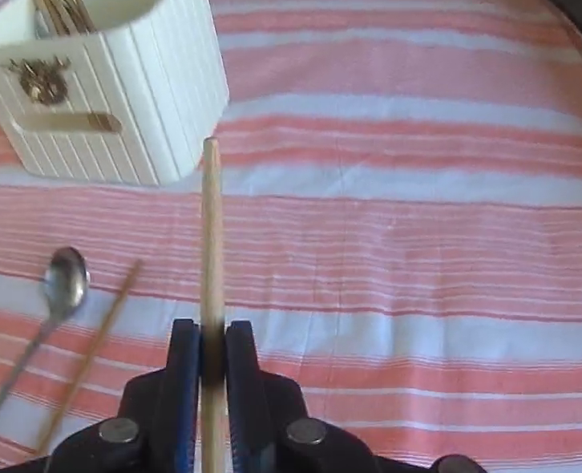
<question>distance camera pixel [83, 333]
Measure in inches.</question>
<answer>10.5 in.</answer>
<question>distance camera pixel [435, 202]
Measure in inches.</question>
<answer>12.1 in.</answer>
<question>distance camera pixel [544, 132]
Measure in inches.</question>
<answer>13.4 in.</answer>
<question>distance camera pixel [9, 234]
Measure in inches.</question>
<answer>12.6 in.</answer>
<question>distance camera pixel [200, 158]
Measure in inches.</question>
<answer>13.8 in.</answer>
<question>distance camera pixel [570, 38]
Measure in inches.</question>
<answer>16.8 in.</answer>
